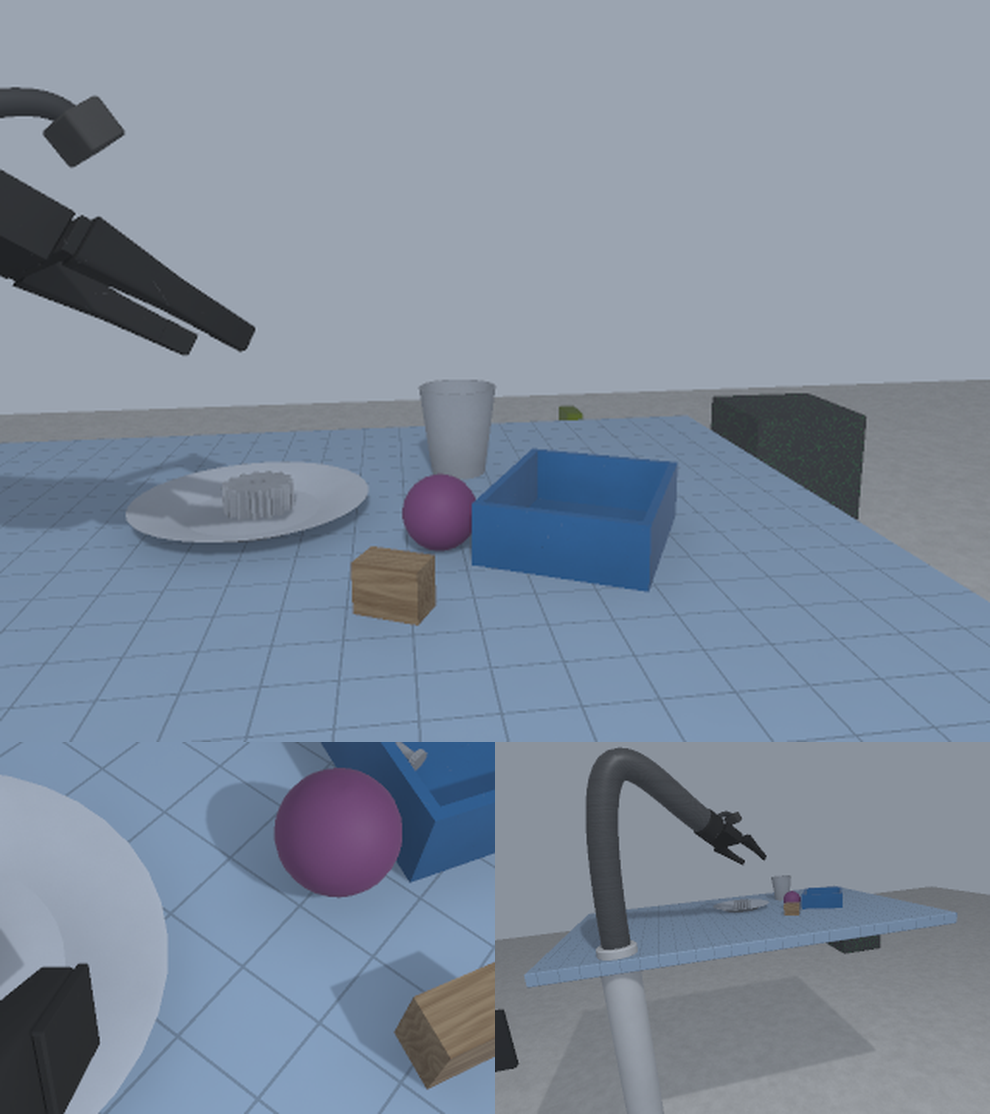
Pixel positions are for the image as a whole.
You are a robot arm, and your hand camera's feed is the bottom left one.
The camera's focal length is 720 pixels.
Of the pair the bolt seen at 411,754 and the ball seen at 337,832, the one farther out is the bolt.
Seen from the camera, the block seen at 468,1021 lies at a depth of 26.7 centimeters.
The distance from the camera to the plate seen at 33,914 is 31.8 centimeters.
